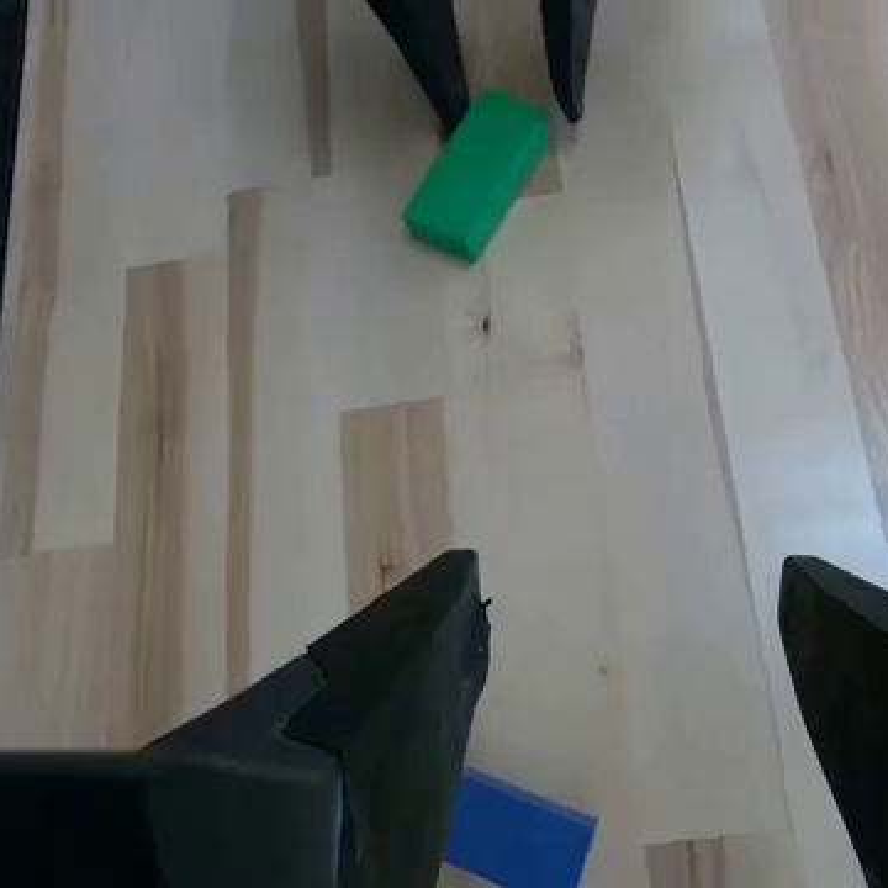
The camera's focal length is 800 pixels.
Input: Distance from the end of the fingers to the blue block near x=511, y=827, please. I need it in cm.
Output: The gap is 15 centimeters.
